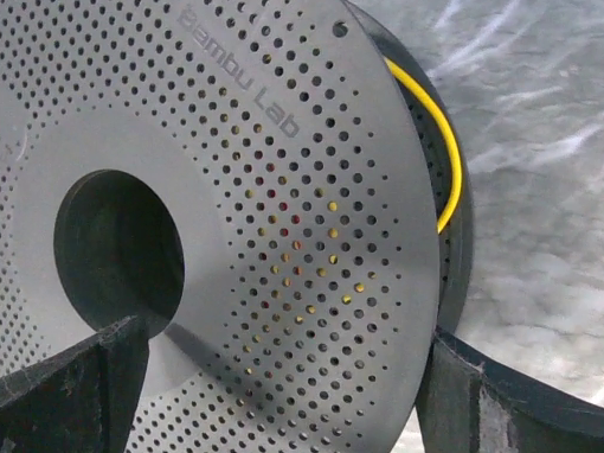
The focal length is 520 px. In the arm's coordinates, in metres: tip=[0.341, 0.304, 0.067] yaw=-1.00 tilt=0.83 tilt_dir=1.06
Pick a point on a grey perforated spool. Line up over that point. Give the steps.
Grey perforated spool: pixel (129, 78)
Going straight down, the gripper lands at: (277, 330)
Offset right in the image ≈ -0.038 m
Offset up in the image ≈ 0.071 m
Image right, in the arm's axes = (cos(yaw), sin(yaw)) = (cos(-1.00), sin(-1.00)) = (0.540, -0.841)
Image up, in the arm's axes = (-sin(yaw), cos(yaw)) = (0.841, 0.540)
Move = offset right × image right + offset up × image up = -0.038 × (0.540, -0.841) + 0.071 × (0.841, 0.540) = (0.039, 0.070) m
Goal = tip + move = (0.341, 0.304) + (0.039, 0.070) = (0.380, 0.374) m
Length of the move = √(0.039² + 0.070²) = 0.080 m
Already lined up (within 0.02 m)? 0.080 ≥ 0.02, so no
